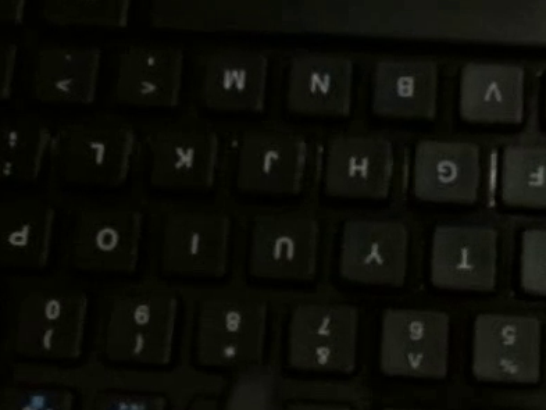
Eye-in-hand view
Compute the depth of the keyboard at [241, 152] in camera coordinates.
224 millimetres
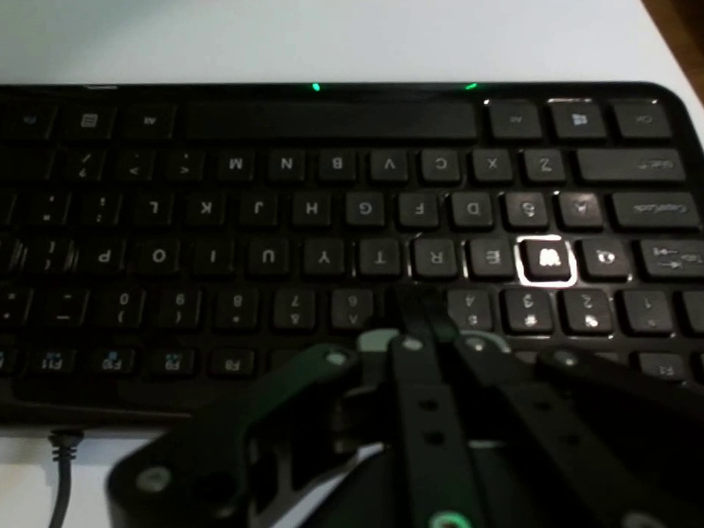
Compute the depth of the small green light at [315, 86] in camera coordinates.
223 millimetres
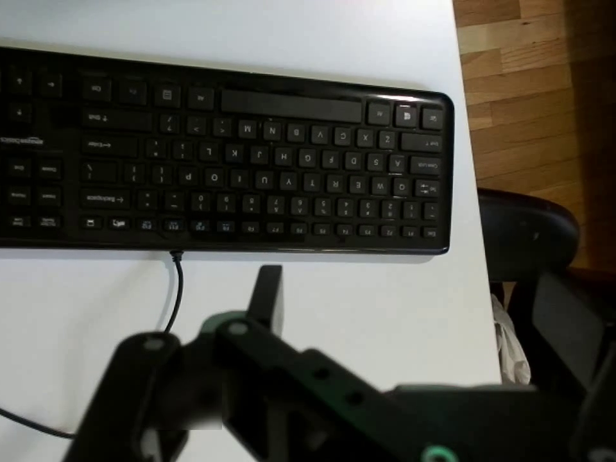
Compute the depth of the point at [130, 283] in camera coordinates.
373 millimetres
